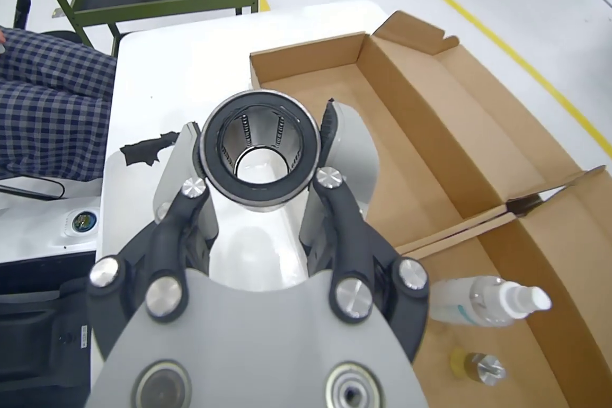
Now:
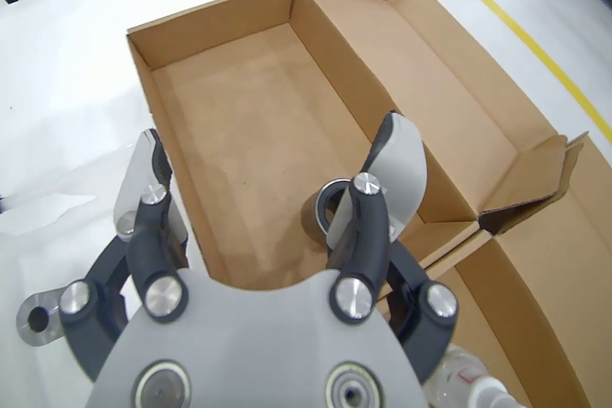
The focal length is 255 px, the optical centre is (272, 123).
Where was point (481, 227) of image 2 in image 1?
[508, 210]
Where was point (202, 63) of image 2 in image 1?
[291, 84]
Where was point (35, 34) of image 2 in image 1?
[171, 51]
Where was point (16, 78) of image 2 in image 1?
[156, 78]
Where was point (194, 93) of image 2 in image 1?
hidden
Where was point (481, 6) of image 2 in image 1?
[524, 74]
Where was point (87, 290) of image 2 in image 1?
on the gripper
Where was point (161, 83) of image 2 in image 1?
hidden
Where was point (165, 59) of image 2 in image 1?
[270, 77]
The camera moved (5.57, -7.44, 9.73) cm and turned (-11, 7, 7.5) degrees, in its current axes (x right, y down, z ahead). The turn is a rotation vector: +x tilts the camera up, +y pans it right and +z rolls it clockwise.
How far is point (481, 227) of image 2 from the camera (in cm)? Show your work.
Same point in image 1: (508, 210)
Lens distortion: too large to triangulate
Depth by eye ~ 19.8 cm
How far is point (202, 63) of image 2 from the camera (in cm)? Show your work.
Same point in image 1: (291, 84)
Lens distortion: small
Corrected for the turn = (291, 84) rotated by (11, -7, -7.5) degrees = (251, 32)
Disparity in x = 251 - 202 = 49 px
Pixels from centre = 251 - 272 = -21 px
Depth = (focal length * move right - pixels from centre * move ahead) / disparity = (255 * 5.57 - (-21) * 9.73) / 49 = (1420.35 - (-204.33)) / 49 = 1624.68 / 49 = 33.2 cm
